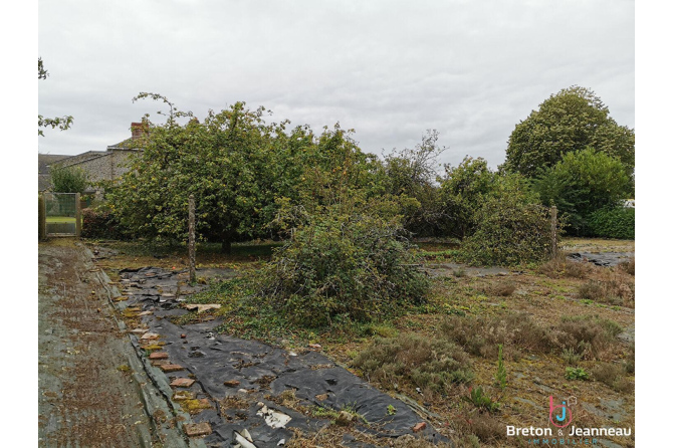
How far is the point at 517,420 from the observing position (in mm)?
3252

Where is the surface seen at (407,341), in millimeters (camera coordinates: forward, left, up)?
(4586, -725, -1198)

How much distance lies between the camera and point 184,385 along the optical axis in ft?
12.4

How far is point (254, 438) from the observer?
2963 millimetres

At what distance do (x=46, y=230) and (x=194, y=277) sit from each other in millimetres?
8148

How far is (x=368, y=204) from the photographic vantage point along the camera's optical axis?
10.8 meters

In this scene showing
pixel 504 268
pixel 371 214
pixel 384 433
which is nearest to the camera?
pixel 384 433

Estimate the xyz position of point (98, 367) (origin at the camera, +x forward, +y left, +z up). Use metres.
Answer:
(4.23, 2.24, -1.35)

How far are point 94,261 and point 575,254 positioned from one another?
13.1 meters

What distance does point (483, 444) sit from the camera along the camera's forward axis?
290 cm

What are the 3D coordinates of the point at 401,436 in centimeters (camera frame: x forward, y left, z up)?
(296, -43, -140)

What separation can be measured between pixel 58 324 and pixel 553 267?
9668 mm

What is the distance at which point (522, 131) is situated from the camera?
2958 centimetres

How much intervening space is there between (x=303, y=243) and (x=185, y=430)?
3.39 metres

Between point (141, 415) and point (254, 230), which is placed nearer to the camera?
point (141, 415)

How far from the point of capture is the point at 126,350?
15.4ft

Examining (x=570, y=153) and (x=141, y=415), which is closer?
(x=141, y=415)

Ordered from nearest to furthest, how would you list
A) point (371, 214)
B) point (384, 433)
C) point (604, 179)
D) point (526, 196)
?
1. point (384, 433)
2. point (371, 214)
3. point (526, 196)
4. point (604, 179)

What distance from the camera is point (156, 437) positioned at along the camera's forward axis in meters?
2.97

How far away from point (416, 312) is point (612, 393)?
9.47 ft

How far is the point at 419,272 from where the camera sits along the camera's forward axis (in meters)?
7.20

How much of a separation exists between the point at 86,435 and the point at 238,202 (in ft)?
25.5

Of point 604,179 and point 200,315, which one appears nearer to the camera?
point 200,315
